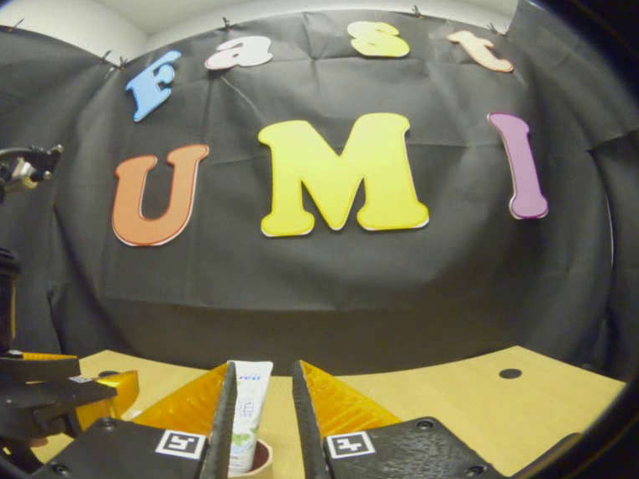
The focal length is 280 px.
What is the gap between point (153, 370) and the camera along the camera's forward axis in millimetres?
469

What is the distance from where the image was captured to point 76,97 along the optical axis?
24.00 inches

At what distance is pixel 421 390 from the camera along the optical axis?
432mm

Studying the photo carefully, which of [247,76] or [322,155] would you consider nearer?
[322,155]

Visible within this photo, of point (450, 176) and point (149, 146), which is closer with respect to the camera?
point (450, 176)

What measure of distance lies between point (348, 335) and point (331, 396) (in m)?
0.446

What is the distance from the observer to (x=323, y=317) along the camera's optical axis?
0.522m

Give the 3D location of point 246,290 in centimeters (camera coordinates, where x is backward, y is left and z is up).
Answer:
(-53.3, 14.9, -12.0)

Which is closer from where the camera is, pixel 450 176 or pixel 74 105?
pixel 450 176

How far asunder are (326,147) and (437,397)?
25.38 inches

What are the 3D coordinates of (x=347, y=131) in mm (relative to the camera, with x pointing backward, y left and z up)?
(-588, -76, 287)

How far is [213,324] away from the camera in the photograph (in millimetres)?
519

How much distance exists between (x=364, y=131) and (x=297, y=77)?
29.6 centimetres

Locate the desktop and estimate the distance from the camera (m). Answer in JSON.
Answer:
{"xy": [444, 407], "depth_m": 0.349}

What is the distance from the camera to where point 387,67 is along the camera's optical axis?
62.1 centimetres

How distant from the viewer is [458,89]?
572 millimetres

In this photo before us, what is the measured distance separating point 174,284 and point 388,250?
1.565 ft

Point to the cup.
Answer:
(253,476)

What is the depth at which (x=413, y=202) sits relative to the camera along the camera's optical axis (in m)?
0.542
